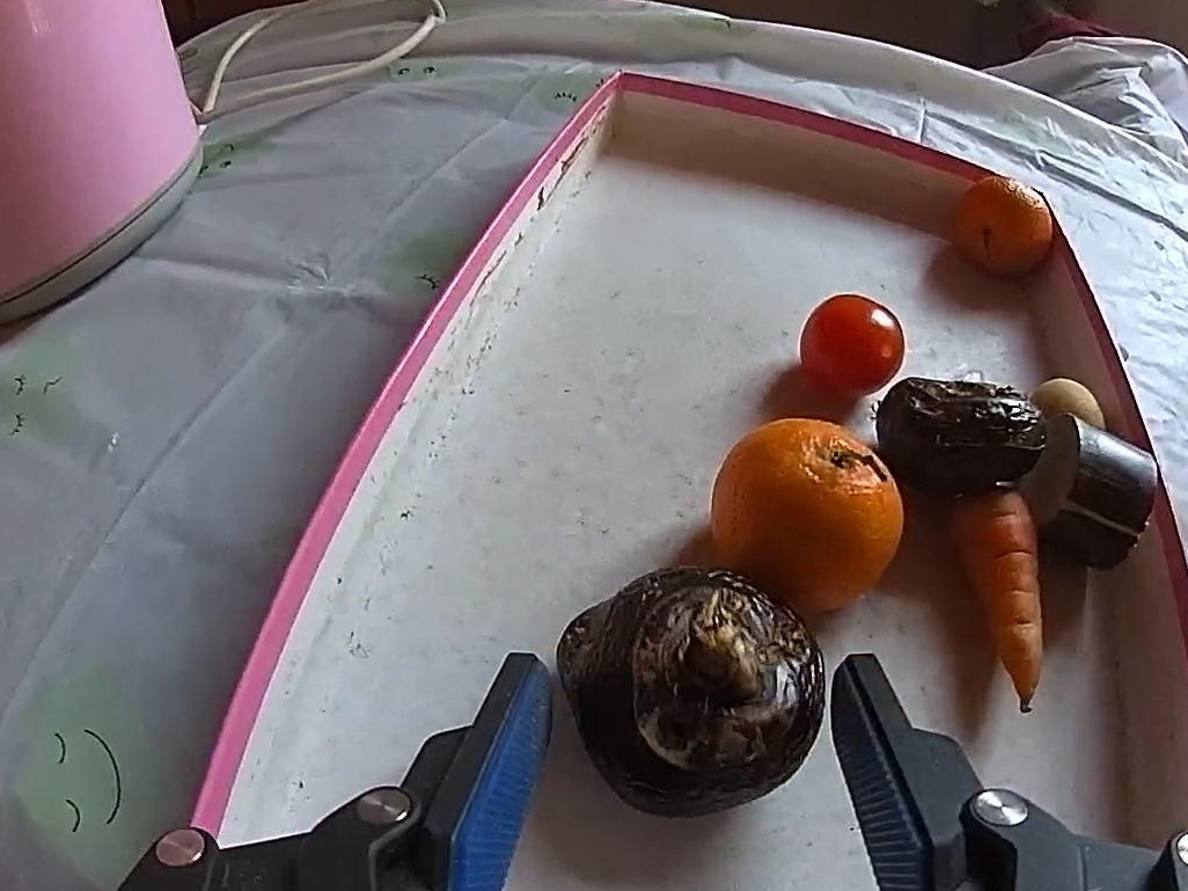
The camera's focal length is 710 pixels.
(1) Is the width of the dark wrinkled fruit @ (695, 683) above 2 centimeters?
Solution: Yes.
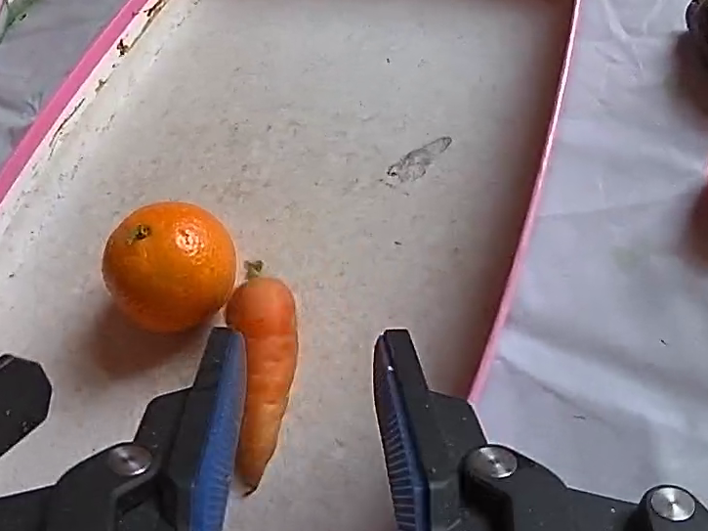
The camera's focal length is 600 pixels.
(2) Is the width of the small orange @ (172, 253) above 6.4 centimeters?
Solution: No.
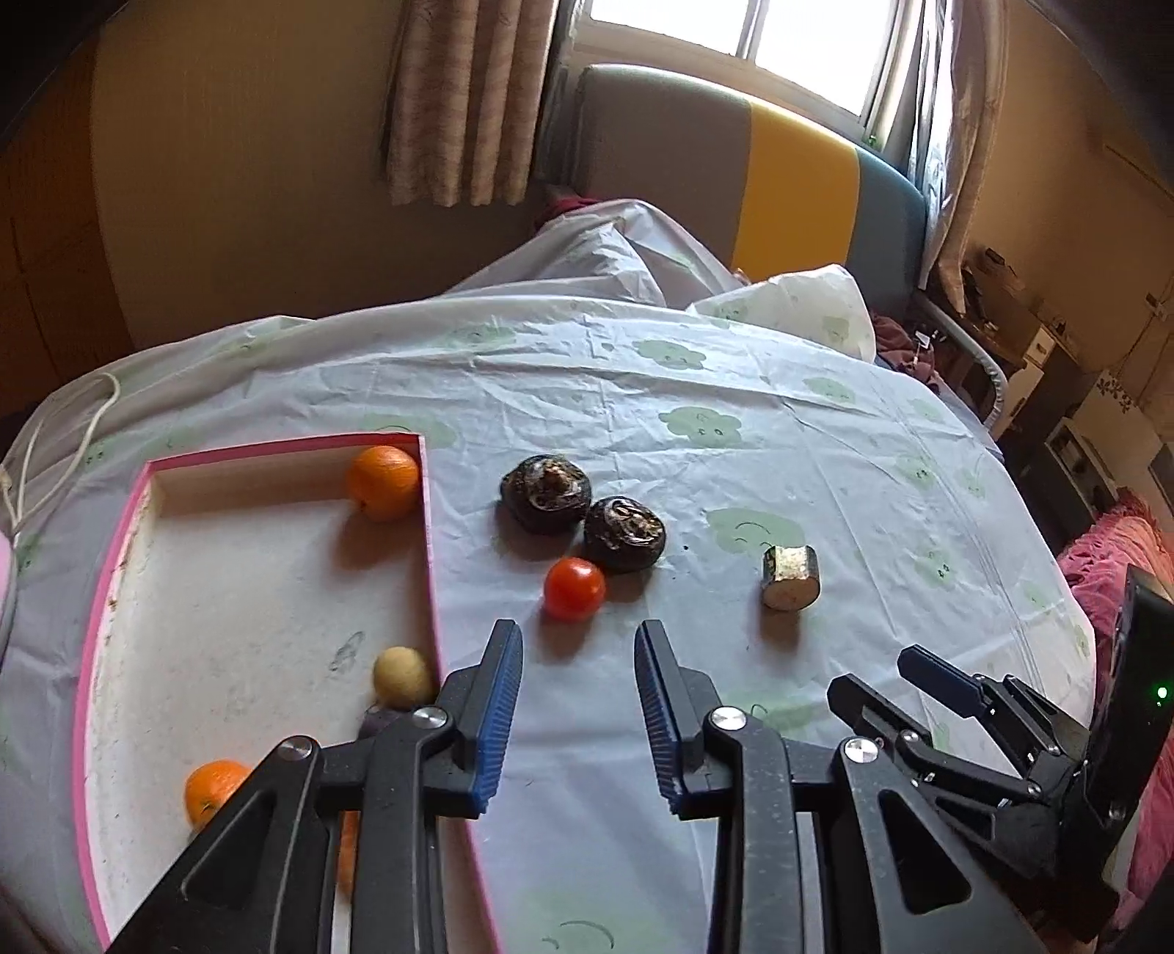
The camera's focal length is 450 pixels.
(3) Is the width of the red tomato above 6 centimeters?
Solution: No.
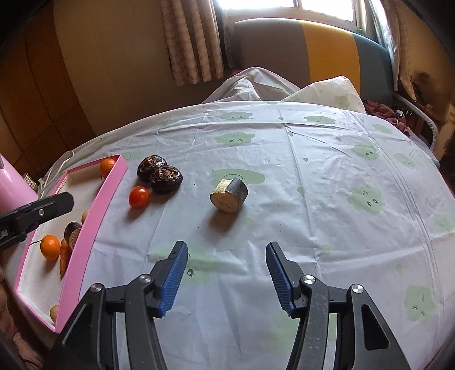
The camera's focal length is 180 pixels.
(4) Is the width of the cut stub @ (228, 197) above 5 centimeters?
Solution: No.
